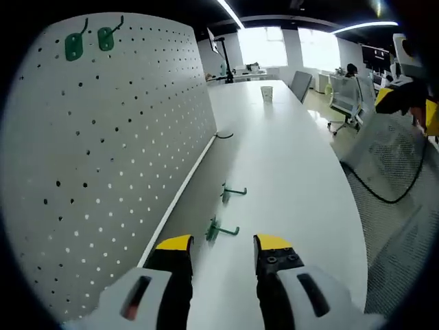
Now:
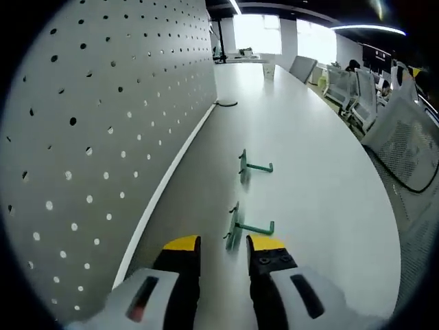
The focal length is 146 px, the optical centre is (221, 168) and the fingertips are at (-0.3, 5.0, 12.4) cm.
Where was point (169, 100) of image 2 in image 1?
[166, 140]
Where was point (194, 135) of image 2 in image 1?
[192, 173]
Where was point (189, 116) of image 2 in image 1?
[188, 154]
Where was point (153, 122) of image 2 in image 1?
[152, 162]
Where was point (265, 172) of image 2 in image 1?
[240, 195]
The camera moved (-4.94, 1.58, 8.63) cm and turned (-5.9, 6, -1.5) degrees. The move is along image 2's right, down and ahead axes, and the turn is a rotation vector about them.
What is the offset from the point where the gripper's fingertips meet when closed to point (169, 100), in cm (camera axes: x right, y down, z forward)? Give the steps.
Same point in image 1: (166, 140)
Lens distortion: too large to triangulate
Depth by eye ≈ 16.3 cm
Right of the camera ≈ -6.7 cm
Down from the camera ≈ -8.6 cm
Offset = (right, down, depth) - fingertips = (-6.7, -8.6, 16.3) - (-0.3, 5.0, 12.4) = (-6.4, -13.6, 3.9) cm
Between the fingers? no
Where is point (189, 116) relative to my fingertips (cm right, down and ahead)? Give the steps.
Same point in image 1: (188, 154)
Lens distortion: too large to triangulate
Depth by eye ≈ 22.7 cm
Right of the camera ≈ -5.3 cm
Down from the camera ≈ -8.5 cm
Offset = (right, down, depth) - fingertips = (-5.3, -8.5, 22.7) - (-0.3, 5.0, 12.4) = (-5.0, -13.5, 10.3) cm
Between the fingers? no
